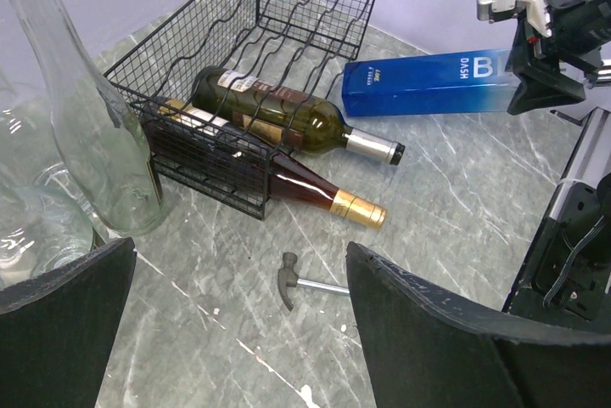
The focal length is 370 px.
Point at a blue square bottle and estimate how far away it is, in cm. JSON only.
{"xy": [430, 82], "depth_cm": 46.8}
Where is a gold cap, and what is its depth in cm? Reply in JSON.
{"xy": [359, 208], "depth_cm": 42.6}
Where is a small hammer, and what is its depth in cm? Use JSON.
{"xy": [303, 283], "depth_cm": 42.1}
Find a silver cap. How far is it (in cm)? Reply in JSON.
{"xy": [372, 145], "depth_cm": 45.7}
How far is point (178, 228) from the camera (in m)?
0.461
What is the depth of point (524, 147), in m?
0.554
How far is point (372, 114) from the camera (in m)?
0.525
